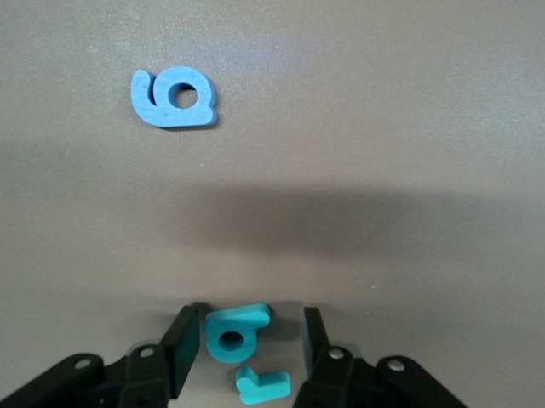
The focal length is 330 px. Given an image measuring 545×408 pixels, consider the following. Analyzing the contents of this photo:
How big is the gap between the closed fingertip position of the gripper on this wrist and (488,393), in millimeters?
131

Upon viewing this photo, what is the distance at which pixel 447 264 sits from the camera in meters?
0.159

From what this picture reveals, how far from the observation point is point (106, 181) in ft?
0.485

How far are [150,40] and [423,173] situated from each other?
5.24 inches

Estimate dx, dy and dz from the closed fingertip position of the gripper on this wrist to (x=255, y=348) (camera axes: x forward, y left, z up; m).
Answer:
(-0.006, -0.002, -0.009)

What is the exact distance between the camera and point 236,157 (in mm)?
147

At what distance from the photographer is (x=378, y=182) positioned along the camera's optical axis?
15.1 cm

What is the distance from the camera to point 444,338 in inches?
6.55

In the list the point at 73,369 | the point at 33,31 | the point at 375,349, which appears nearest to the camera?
the point at 73,369

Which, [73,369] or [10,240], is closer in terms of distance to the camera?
[73,369]

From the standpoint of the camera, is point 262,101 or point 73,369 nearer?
point 73,369

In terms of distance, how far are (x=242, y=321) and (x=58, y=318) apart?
0.091 meters

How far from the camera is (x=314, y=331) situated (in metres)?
0.133

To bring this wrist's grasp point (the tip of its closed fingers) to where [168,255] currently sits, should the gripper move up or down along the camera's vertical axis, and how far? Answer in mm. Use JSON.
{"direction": "up", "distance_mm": 36}

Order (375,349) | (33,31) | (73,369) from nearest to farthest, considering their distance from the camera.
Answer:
(73,369) → (33,31) → (375,349)

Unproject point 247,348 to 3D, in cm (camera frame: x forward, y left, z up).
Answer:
(15.7, 1.3, -6.9)

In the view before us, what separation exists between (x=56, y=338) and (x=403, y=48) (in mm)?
212

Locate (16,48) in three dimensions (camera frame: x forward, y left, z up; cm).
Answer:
(13.7, 10.8, 6.6)

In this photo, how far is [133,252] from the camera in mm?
154

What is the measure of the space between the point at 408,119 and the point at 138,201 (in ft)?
0.416

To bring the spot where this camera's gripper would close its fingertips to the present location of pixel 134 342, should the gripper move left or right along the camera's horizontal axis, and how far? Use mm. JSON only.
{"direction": "left", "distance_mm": 59}

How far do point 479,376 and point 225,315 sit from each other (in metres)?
0.137

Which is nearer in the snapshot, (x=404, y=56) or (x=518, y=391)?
(x=404, y=56)

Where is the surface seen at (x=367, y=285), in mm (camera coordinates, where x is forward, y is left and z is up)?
(160, -45, -39)

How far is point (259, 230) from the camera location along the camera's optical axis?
0.504 ft

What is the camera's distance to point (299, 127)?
0.146 m

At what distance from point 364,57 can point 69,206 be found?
0.147 meters
